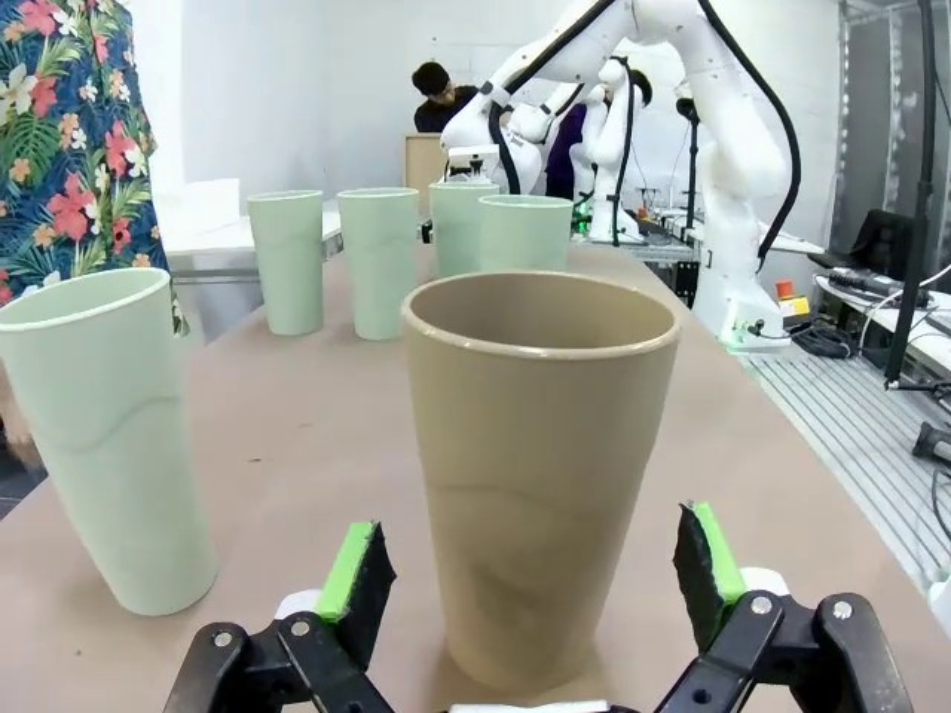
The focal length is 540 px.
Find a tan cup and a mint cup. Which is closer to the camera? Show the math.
Tan cup: at (538, 459), depth ≈ 14.2 cm
Mint cup: at (103, 444), depth ≈ 17.7 cm
Depths: 14.2 < 17.7
Closer: tan cup
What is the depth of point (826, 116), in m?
3.14
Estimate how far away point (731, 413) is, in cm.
43.6
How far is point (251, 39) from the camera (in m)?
2.07
